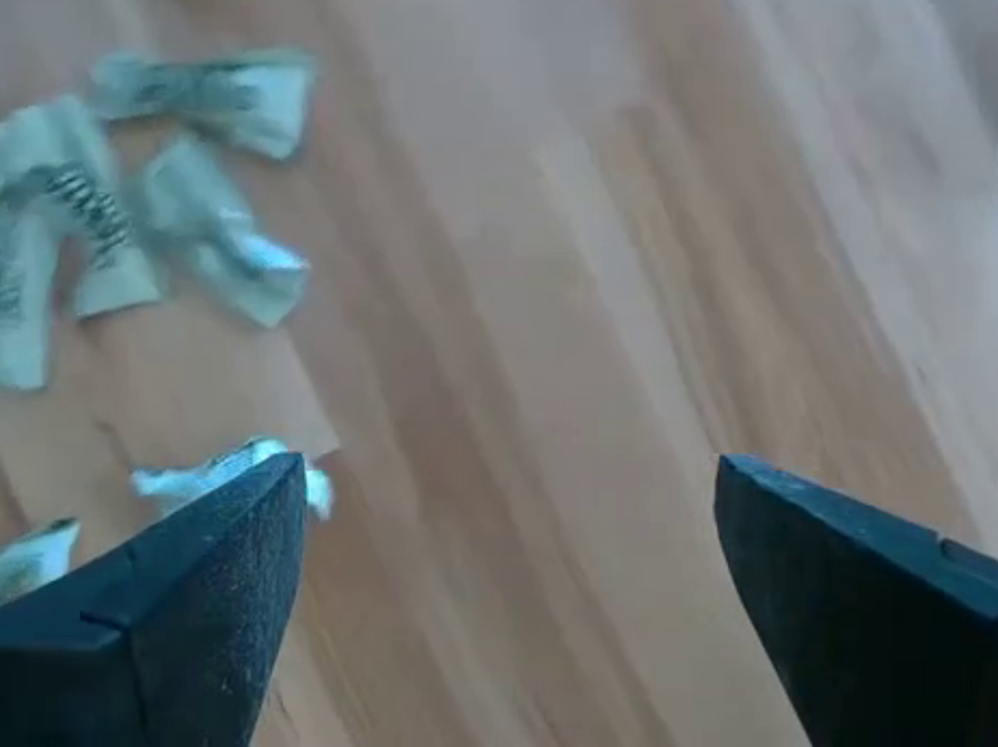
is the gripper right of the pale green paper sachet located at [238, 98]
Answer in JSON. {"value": true}
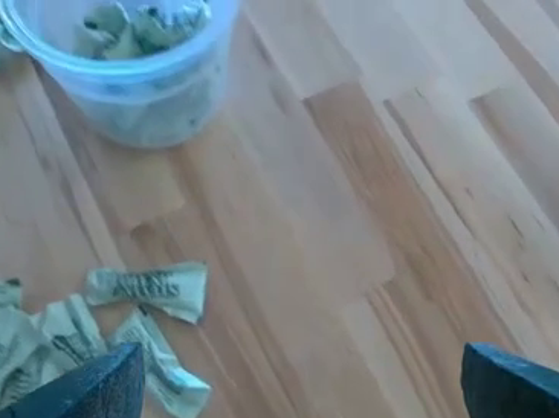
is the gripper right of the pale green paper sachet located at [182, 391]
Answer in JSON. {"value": true}
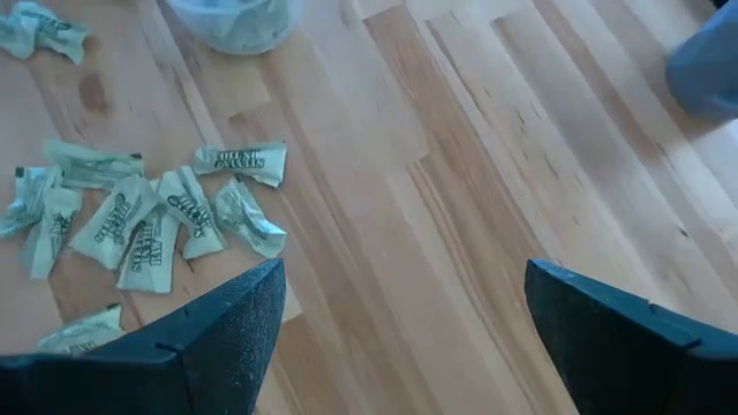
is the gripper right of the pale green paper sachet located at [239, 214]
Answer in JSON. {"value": true}
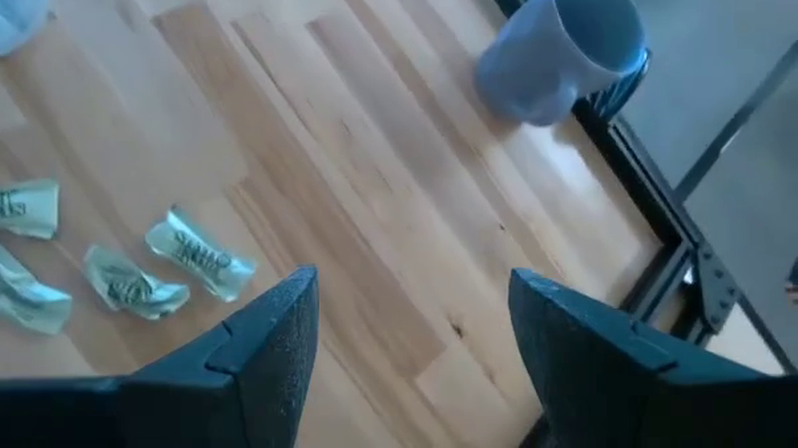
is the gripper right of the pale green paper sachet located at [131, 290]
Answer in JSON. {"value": true}
